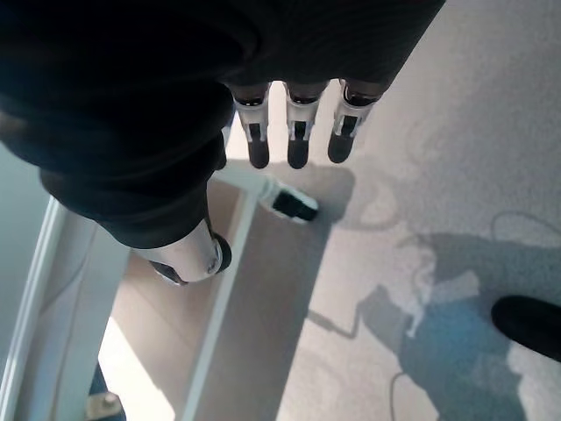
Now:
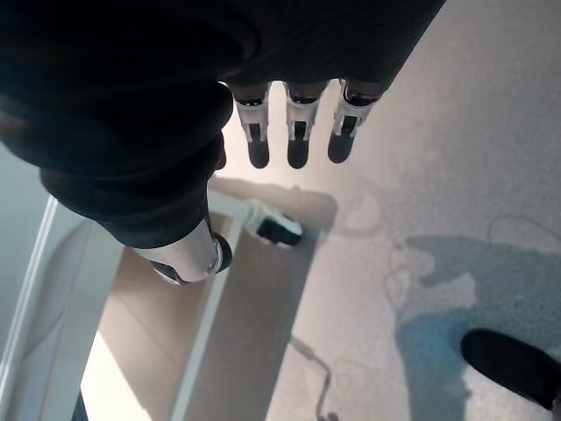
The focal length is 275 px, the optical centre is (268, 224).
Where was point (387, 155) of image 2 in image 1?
[407, 121]
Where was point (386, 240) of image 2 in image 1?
[407, 210]
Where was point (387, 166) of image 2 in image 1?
[408, 132]
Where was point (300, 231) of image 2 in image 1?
[316, 206]
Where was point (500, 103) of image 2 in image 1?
[528, 59]
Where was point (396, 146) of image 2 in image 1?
[417, 111]
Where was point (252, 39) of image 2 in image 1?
on the gripper
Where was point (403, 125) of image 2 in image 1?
[424, 88]
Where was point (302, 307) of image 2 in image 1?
[319, 283]
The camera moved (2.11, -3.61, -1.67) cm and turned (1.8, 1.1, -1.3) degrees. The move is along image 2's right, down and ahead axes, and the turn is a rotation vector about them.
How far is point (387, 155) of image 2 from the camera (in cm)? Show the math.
Match in image 1: (407, 121)
Lens distortion: small
Corrected for the turn = (407, 121) rotated by (-1.8, -1.1, 1.3) degrees = (401, 135)
Disparity in y = 135 - 155 = -20 px
Pixels from centre = 135 - 224 = -89 px
Depth = (focal length × move down - pixels from centre × move ahead) / disparity = (275 × (-3.61) - (-89) × (-1.67)) / (-20) = (-992.75 - 148.63) / (-20) = -1141.38 / (-20) = 57.1 cm
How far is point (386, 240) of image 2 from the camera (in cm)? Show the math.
Match in image 1: (407, 210)
Lens distortion: small
Corrected for the turn = (407, 210) rotated by (-1.8, -1.1, 1.3) degrees = (400, 222)
Disparity in y = 222 - 240 = -18 px
Pixels from centre = 222 - 224 = -2 px
Depth = (focal length × move down - pixels from centre × move ahead) / disparity = (275 × (-3.61) - (-2) × (-1.67)) / (-18) = (-992.75 - 3.34) / (-18) = -996.09 / (-18) = 55.3 cm
